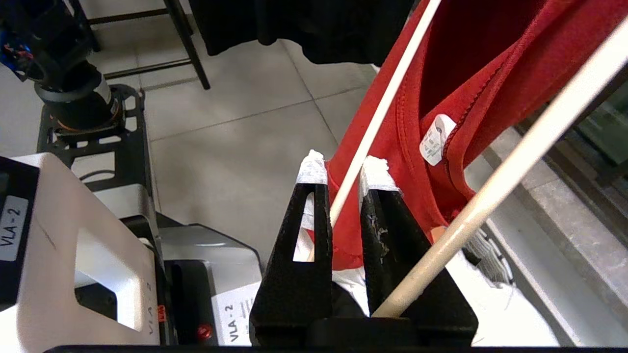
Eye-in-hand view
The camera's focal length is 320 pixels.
Which lies at the greater depth: the surface at 52,23 or the surface at 124,195? surface at 124,195
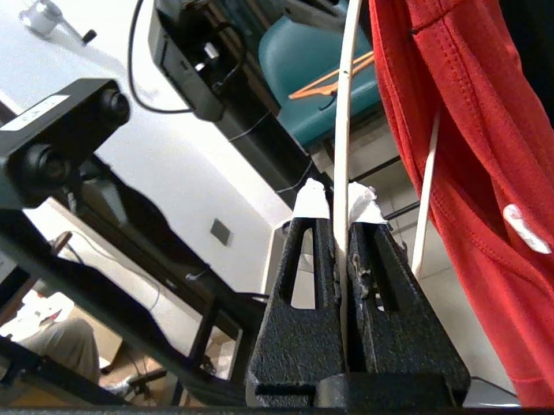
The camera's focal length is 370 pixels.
Which lies at the greater depth: the surface at 37,247 or the surface at 82,340? surface at 82,340
